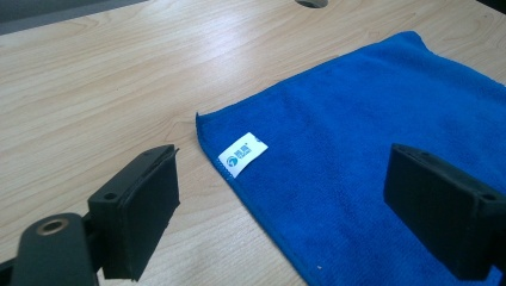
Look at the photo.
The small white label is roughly 0.7 in across.
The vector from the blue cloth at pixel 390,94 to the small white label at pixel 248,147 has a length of 6.2 in.
